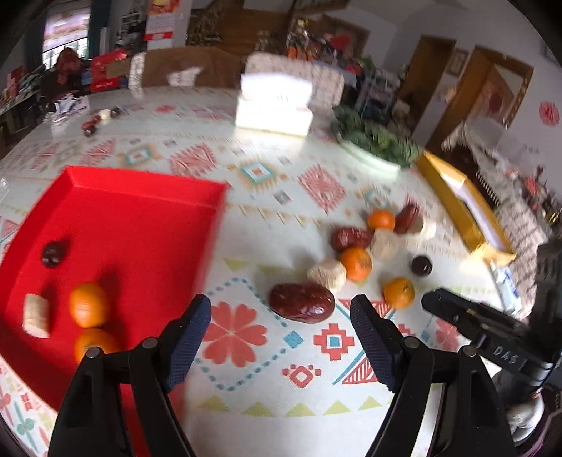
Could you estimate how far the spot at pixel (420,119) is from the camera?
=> Estimated at 243.2cm.
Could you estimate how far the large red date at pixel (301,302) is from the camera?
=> Estimated at 15.3cm.
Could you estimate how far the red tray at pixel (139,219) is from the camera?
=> Estimated at 19.2cm.
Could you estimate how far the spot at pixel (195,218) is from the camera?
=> Estimated at 21.0cm.
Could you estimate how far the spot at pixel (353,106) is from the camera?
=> Estimated at 340.4cm.
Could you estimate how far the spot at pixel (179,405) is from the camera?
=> Estimated at 10.1cm.
